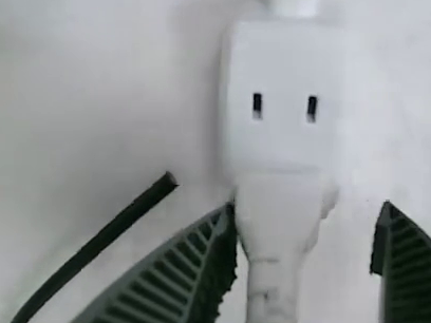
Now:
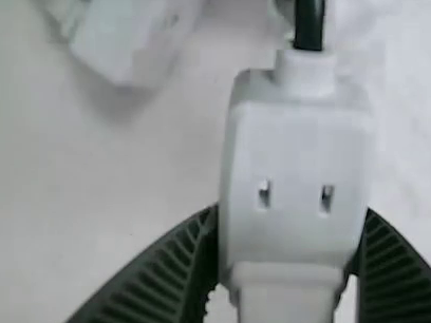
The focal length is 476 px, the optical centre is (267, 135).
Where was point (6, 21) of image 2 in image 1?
out of view
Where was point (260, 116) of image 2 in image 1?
moved
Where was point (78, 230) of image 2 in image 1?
out of view
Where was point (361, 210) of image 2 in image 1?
moved
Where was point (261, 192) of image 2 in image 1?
moved
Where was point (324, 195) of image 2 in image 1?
moved
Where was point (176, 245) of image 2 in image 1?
on the gripper
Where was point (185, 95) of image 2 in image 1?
out of view
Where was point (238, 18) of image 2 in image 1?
out of view
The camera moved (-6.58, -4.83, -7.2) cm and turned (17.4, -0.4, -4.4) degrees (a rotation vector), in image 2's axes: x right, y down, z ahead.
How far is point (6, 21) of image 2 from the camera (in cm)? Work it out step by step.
Same point in image 1: out of view, so can't triangulate
Depth by eye: about 18.1 cm
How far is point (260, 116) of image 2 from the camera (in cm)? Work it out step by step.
Same point in image 1: it moved, so can't triangulate
Depth by eye: about 10.1 cm
